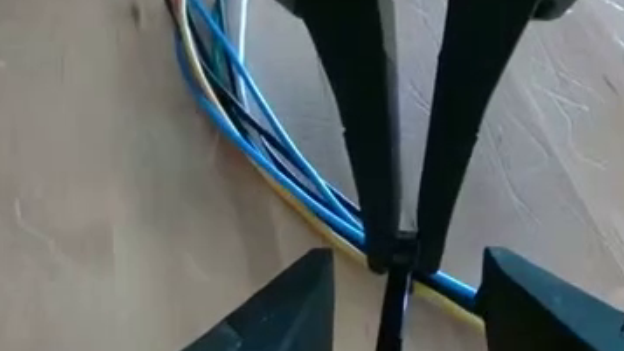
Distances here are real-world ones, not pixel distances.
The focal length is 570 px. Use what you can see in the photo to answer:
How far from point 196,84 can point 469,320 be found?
4.49 inches

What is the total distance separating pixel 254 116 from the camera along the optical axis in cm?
18.1

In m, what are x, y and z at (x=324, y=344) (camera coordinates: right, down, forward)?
(0.002, 0.026, 0.087)

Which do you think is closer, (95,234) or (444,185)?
(444,185)

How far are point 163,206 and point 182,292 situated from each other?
2.7 cm

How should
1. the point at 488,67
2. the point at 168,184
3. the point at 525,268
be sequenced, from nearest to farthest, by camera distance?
the point at 525,268 < the point at 488,67 < the point at 168,184

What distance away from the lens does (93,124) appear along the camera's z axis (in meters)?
0.183

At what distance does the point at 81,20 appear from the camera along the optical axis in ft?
0.691

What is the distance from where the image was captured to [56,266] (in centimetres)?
15.7

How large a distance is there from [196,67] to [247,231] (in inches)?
2.52

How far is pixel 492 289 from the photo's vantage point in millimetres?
96

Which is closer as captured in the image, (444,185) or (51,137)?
(444,185)

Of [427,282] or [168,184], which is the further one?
[168,184]

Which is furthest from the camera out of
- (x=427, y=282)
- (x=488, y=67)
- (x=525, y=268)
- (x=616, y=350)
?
(x=427, y=282)

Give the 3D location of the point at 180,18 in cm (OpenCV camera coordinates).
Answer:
(-4.6, -5.6, 20.4)

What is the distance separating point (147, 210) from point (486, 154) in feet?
0.333

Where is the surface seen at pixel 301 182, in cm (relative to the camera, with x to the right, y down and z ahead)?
(-0.3, 0.2, 16.5)

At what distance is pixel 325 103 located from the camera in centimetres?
18.3

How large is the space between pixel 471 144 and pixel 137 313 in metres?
0.094

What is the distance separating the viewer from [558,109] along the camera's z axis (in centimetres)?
17.7

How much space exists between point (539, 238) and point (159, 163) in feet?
0.371

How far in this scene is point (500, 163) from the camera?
6.57 inches

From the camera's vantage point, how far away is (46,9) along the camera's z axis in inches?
8.44
